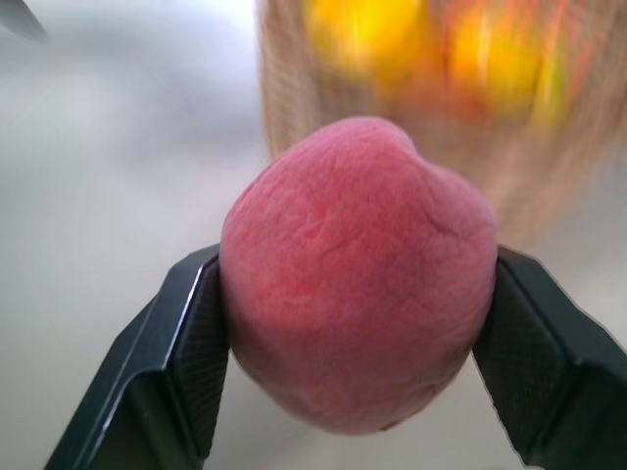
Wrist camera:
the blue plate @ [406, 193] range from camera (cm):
can't see any blue plate
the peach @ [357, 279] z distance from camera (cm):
6.6
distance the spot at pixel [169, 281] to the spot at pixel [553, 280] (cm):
7.1
